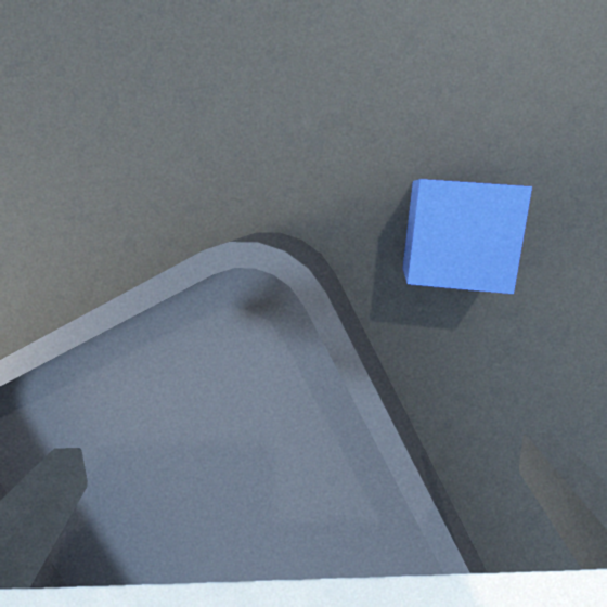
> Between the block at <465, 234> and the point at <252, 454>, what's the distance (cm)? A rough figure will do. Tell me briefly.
Roughly 12 cm in a straight line.
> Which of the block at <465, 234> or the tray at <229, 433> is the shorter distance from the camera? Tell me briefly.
The block is nearer.
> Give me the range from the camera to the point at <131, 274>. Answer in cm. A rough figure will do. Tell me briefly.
19 cm or so.
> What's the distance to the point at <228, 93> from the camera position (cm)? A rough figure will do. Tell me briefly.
Looks like 17 cm.
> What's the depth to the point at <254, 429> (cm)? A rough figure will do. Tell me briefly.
Roughly 19 cm from the viewpoint.
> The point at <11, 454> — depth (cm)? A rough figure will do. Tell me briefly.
It's 21 cm away.
